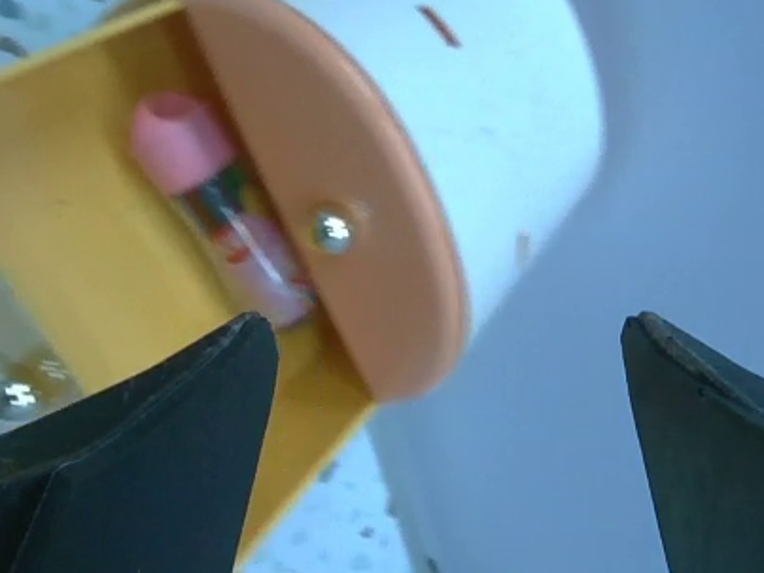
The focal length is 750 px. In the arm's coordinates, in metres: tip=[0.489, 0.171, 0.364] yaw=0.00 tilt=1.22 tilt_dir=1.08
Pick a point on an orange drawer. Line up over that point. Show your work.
Orange drawer: at (44, 193)
Spot straight below the gripper: (27, 321)
Error right in the image: about 0.023 m
Error up in the image: about 0.054 m
Image right, in the arm's axes = (cos(yaw), sin(yaw)) = (cos(0.00), sin(0.00)) = (1.000, 0.000)
Image up, in the arm's axes = (-sin(yaw), cos(yaw)) = (0.000, 1.000)
Move = error right * image right + error up * image up = 0.023 * (1.000, 0.000) + 0.054 * (0.000, 1.000) = (0.023, 0.054) m
New position = tip + move = (0.489, 0.171) + (0.023, 0.054) = (0.512, 0.225) m
Length of the move = sqrt(0.023^2 + 0.054^2) = 0.059 m
Lined up to begin with (within 0.02 m)? 0.059 >= 0.02, so no
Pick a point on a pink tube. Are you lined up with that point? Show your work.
Pink tube: at (222, 210)
Spot straight below the gripper: (27, 321)
Error right in the image: about 0.087 m
Error up in the image: about 0.050 m
Image right, in the arm's axes = (cos(yaw), sin(yaw)) = (cos(0.00), sin(0.00)) = (1.000, 0.000)
Image up, in the arm's axes = (-sin(yaw), cos(yaw)) = (0.000, 1.000)
Move = error right * image right + error up * image up = 0.087 * (1.000, 0.000) + 0.050 * (0.000, 1.000) = (0.087, 0.050) m
New position = tip + move = (0.489, 0.171) + (0.087, 0.050) = (0.576, 0.221) m
Length of the move = sqrt(0.087^2 + 0.050^2) = 0.100 m
Lined up (within 0.02 m)? 0.100 >= 0.02, so no
